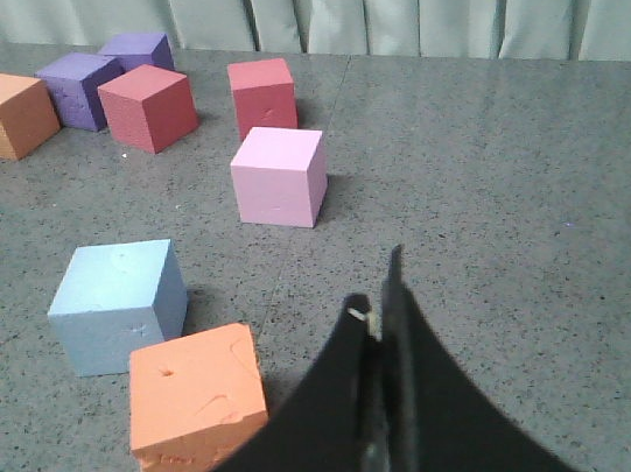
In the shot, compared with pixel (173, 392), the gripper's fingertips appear higher.
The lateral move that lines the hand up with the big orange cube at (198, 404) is 88 mm to the left.
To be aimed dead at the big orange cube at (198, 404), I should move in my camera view down.
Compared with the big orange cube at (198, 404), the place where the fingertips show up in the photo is higher.
